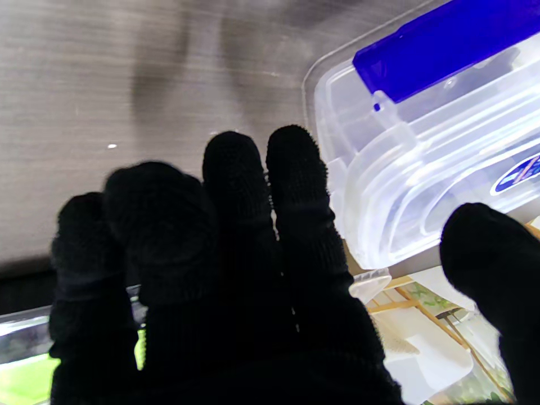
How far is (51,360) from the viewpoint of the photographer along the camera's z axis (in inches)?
7.04

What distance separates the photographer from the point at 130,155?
0.503 feet

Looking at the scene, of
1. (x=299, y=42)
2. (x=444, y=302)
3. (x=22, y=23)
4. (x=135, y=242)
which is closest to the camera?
(x=135, y=242)

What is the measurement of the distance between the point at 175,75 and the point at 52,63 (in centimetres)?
4.6

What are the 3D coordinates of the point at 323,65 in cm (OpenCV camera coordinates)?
(2.7, -7.0, 15.9)

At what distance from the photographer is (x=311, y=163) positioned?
10.6 centimetres

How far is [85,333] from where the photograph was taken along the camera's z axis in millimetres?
92

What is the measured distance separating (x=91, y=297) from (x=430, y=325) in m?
0.690

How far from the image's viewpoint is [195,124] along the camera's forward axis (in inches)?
6.09

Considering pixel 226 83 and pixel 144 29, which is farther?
pixel 226 83

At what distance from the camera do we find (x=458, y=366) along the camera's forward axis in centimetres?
57.9

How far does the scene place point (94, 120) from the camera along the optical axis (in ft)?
0.426

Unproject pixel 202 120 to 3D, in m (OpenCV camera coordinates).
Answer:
(-0.035, -0.042, 0.154)

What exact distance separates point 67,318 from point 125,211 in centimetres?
5.6

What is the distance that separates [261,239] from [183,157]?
0.307ft

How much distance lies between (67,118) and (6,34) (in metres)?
0.037

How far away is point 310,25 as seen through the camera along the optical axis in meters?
0.137

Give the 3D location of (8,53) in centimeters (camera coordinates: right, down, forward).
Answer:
(-9.1, -5.2, 9.7)

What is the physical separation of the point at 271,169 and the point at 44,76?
9.3 cm

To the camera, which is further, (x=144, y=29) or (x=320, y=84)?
(x=320, y=84)

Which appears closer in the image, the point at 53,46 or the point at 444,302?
the point at 53,46

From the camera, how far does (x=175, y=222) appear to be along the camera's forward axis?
0.065 metres

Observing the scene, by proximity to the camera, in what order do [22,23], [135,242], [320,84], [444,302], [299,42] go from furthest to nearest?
1. [444,302]
2. [320,84]
3. [299,42]
4. [22,23]
5. [135,242]
